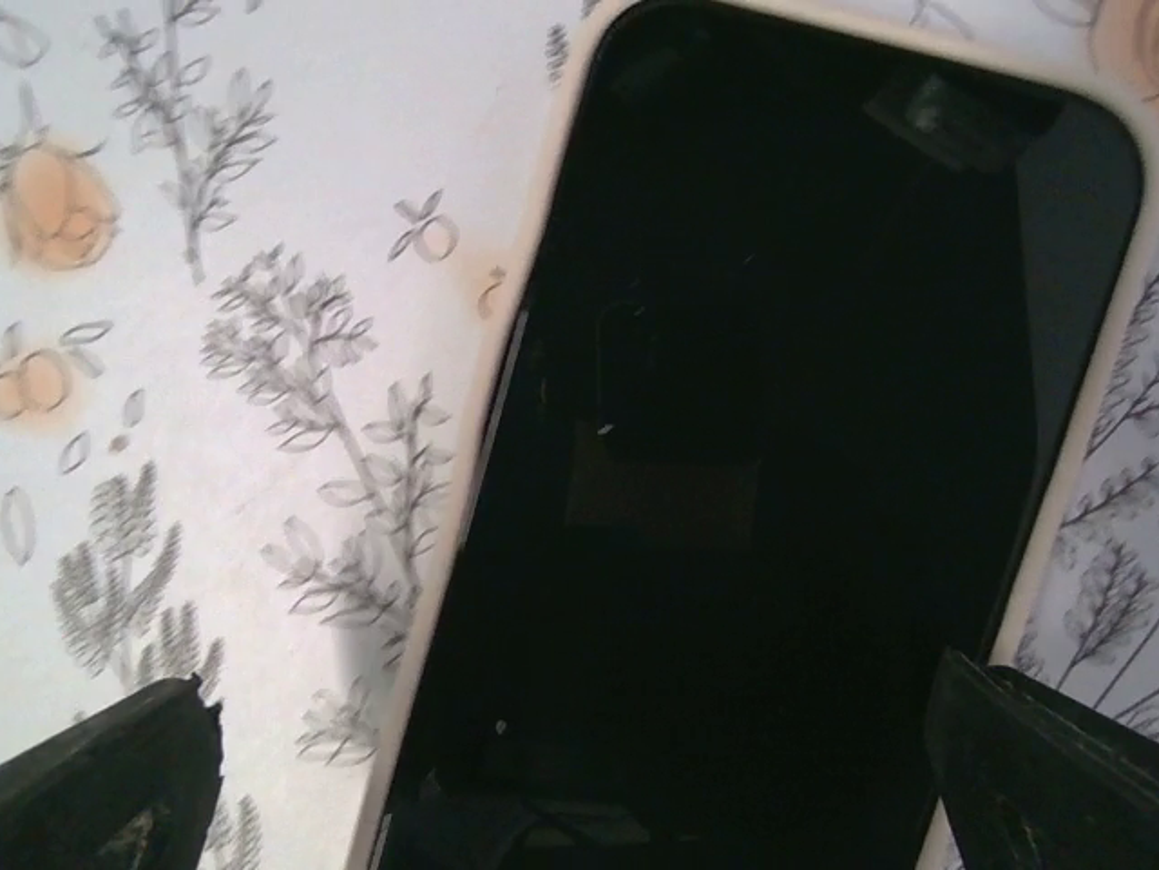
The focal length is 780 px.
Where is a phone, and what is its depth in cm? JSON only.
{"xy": [832, 267], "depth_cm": 10.7}
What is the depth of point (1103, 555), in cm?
10.8
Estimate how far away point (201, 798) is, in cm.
9.3
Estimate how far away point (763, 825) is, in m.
0.114
